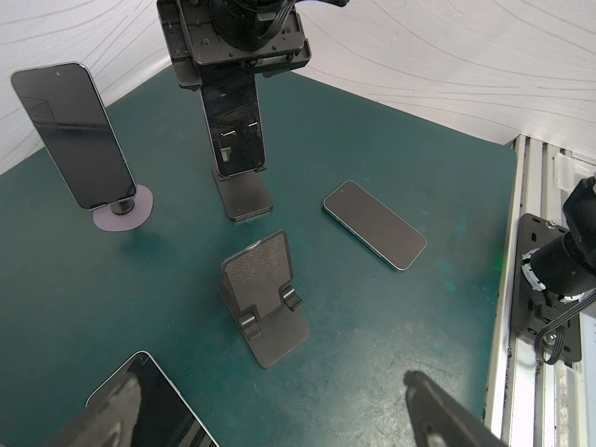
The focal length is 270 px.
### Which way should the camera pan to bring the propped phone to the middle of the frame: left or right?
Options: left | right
left

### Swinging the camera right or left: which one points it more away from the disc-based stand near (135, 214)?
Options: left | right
right

